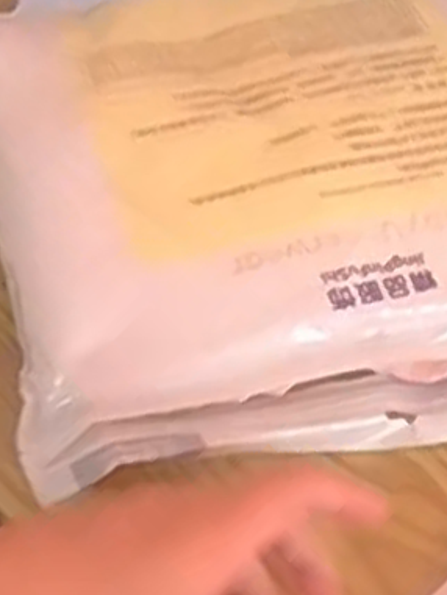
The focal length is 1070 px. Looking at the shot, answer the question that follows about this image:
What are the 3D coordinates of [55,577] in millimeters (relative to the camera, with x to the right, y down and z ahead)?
(-46, 77, 292)

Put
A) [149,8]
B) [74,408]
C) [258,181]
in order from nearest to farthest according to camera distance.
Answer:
[74,408]
[258,181]
[149,8]

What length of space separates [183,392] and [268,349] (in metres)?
0.036

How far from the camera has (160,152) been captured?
45.2 cm

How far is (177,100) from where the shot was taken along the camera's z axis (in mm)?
466

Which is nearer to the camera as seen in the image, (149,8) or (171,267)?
(171,267)

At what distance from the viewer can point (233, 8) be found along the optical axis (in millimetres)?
500

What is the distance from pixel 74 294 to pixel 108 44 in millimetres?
132

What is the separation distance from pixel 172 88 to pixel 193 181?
53 mm

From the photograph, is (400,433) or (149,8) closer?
(400,433)

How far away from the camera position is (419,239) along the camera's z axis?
16.95 inches

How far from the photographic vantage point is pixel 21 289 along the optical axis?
431 mm

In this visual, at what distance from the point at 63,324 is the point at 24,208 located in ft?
0.207

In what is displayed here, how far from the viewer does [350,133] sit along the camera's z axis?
0.456 metres

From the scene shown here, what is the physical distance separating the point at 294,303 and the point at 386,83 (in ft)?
0.400

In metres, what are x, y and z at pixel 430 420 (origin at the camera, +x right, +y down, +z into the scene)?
(0.082, 0.049, 0.419)

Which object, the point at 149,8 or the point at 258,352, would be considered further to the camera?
the point at 149,8

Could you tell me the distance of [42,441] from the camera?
0.389 m

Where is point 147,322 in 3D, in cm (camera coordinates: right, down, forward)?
(-2.8, 1.0, 40.8)

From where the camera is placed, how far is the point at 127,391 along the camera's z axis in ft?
1.298

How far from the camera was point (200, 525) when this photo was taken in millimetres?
305

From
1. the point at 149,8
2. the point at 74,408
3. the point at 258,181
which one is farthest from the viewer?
the point at 149,8

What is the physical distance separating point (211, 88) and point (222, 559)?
236 mm
